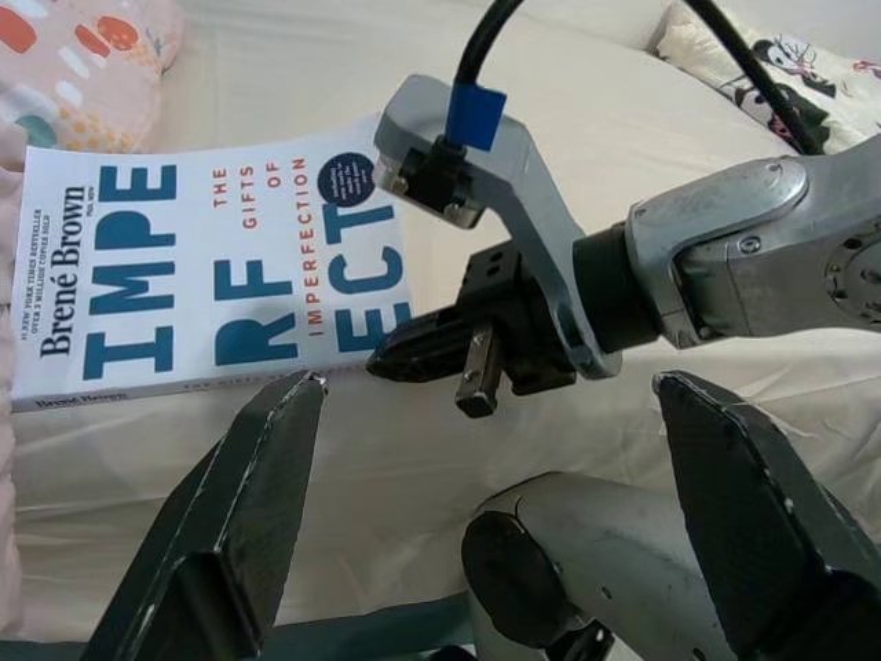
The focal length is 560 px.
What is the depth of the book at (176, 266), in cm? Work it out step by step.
True span: about 19.6 cm
Endpoints: (14, 280), (401, 247)
Span in the image = sqrt((401 - 14)^2 + (280 - 247)^2) = 388 px
Depth = focal length * true span / span in the image = 560 * 19.6 / 388 = 28.3 cm
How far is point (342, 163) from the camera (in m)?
0.333
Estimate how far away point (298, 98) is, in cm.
53.3
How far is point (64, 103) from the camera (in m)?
0.335
